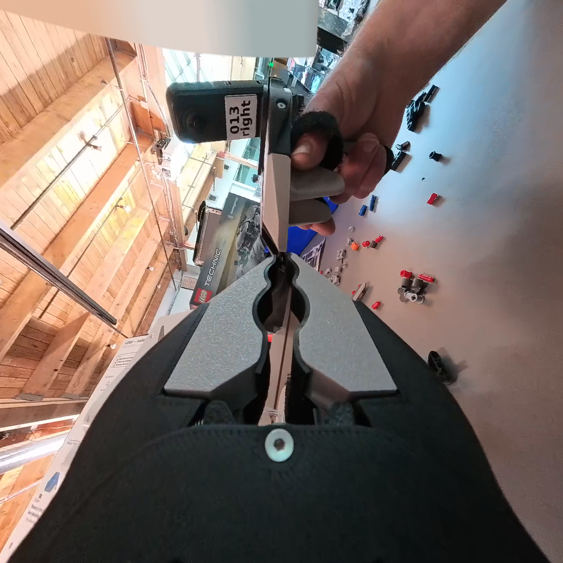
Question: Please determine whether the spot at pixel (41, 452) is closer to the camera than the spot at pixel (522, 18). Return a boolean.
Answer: False

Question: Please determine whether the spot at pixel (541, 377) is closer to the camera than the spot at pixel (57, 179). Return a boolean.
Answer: True

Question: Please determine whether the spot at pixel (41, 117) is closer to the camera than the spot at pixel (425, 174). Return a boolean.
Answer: False

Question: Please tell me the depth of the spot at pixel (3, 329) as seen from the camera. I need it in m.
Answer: 2.70

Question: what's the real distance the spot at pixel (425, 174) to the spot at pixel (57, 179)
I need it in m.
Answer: 4.23

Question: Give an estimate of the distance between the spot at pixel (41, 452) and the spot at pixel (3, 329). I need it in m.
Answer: 1.63

